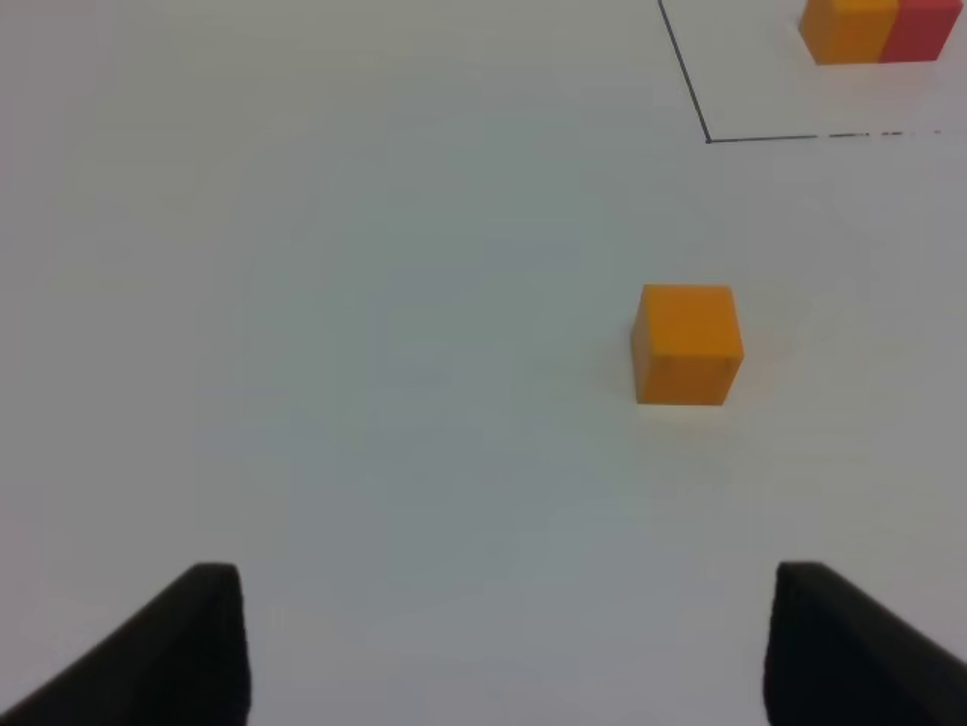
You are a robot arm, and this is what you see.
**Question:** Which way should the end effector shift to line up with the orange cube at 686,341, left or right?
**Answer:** right

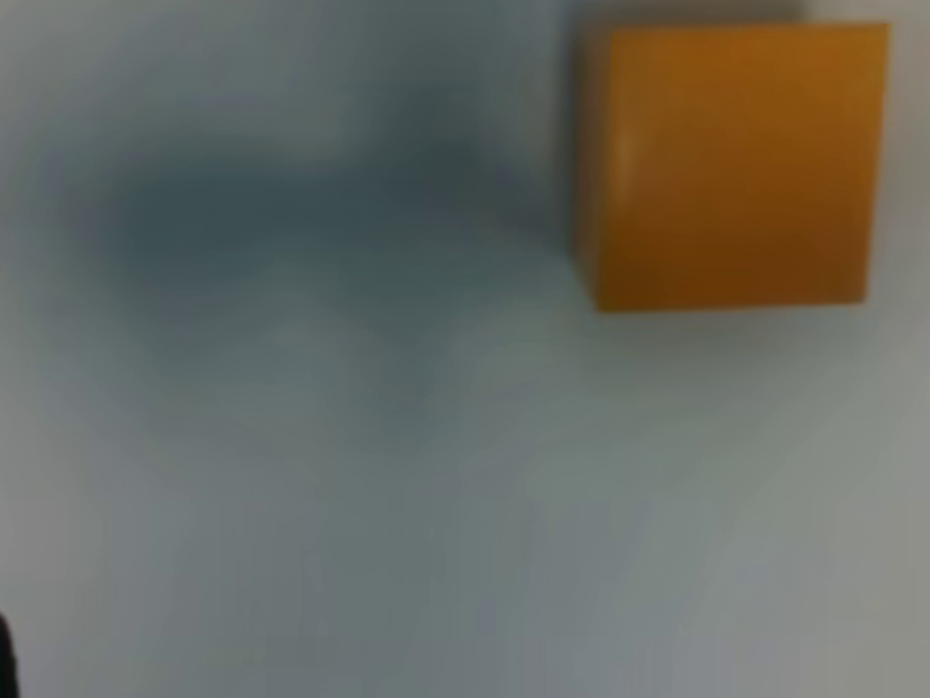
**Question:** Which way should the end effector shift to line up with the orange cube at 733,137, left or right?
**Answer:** right

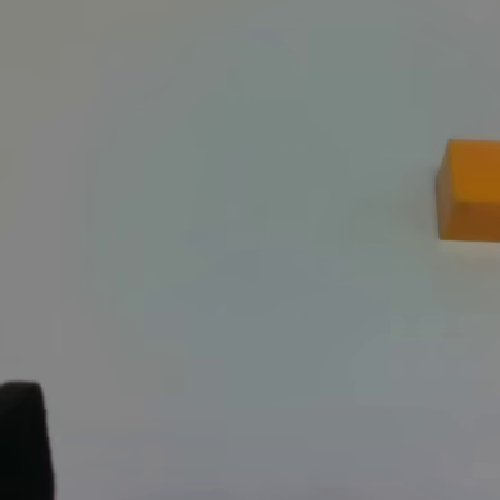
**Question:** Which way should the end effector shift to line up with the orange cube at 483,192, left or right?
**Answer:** right

